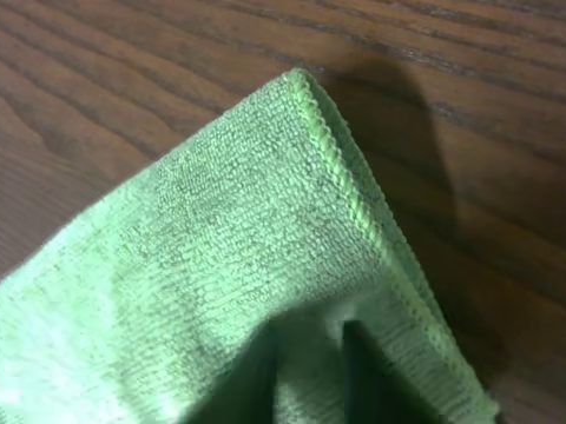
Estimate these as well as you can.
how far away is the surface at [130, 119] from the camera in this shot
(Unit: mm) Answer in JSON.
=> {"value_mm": 155}
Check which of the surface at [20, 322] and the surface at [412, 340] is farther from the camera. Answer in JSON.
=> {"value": "surface at [20, 322]"}
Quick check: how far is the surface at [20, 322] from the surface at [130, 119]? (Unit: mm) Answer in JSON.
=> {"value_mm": 90}
